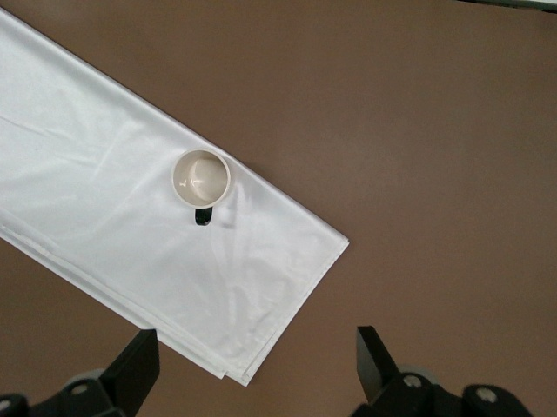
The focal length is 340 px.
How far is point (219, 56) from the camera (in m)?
0.595
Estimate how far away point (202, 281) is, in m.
0.617
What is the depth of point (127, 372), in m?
0.119
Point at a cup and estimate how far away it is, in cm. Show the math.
Pixel: (200, 173)
Opposite edges: (173, 170), (222, 197)
Size in the image = sqrt((222 - 173)^2 + (197 - 170)^2) = 56 px
Actual size: about 9.6 cm
Depth = focal length * actual size / size in the image = 340 * 9.6 / 56 = 58.3 cm
